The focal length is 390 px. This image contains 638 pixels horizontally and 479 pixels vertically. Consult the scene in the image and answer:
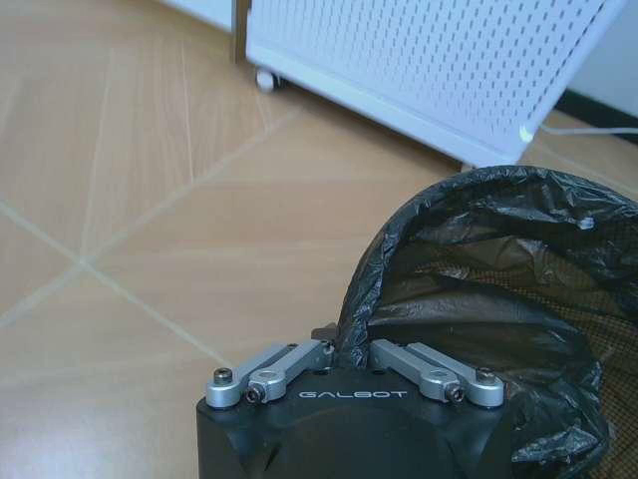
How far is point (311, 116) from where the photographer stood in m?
0.820

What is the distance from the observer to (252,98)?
83.2cm

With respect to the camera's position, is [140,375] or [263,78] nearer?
[140,375]

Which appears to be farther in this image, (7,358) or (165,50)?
(165,50)

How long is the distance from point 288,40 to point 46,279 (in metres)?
0.568

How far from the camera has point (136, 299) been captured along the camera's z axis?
49.2cm

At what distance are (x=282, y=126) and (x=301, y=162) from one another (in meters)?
0.115

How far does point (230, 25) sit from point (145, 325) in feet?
2.244

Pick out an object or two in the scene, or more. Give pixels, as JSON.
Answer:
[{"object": "trash bin", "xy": [498, 290]}]

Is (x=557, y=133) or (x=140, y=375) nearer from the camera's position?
(x=140, y=375)

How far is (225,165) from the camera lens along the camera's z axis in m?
0.681

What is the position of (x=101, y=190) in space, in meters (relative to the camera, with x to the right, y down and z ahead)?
(-0.337, -0.081, 0.598)

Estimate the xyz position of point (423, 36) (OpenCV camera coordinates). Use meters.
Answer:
(0.158, -0.320, 0.604)

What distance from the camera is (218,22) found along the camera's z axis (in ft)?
2.780

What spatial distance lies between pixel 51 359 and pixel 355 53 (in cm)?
63.0

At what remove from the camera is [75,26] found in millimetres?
889

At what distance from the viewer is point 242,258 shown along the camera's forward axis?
1.842 feet

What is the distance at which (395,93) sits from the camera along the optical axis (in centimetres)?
67.7
